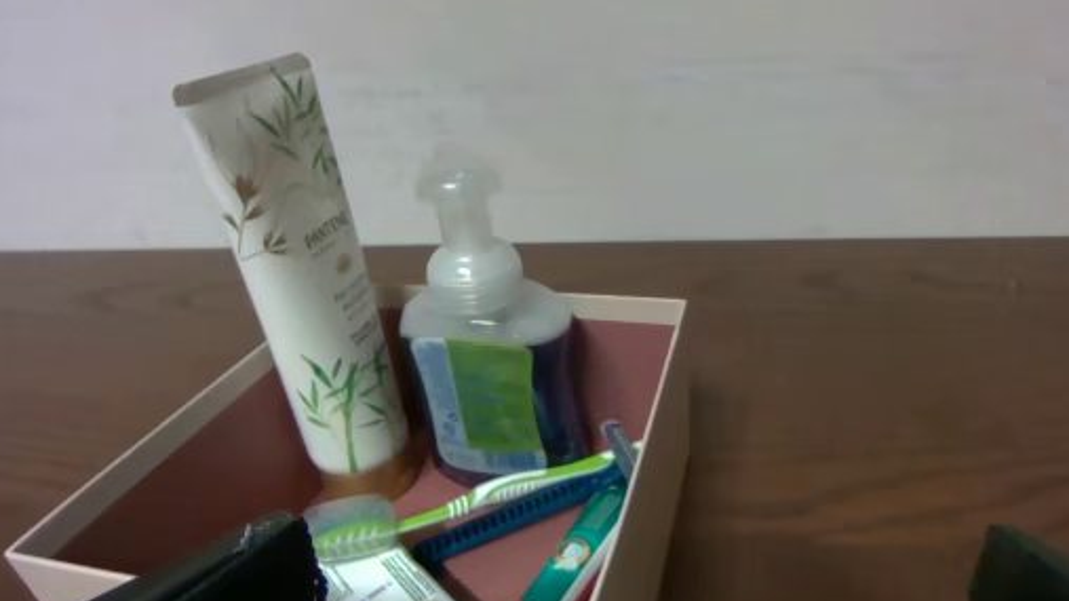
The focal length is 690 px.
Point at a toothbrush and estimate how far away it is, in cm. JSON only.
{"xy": [361, 536], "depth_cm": 27.6}
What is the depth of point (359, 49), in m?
0.56
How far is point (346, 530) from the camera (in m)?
0.28
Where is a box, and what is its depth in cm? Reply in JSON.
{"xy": [216, 473], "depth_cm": 28.9}
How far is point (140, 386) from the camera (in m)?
0.45
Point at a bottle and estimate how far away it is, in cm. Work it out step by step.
Position in the image: (488, 319)
Opposite edges: (401, 332), (553, 291)
Size in the image = sqrt((553 - 401)^2 + (332 - 291)^2) = 157 px
Actual size ≈ 7.2 cm
Distance = focal length * actual size / size in the image = 690 * 7.2 / 157 = 31.6 cm
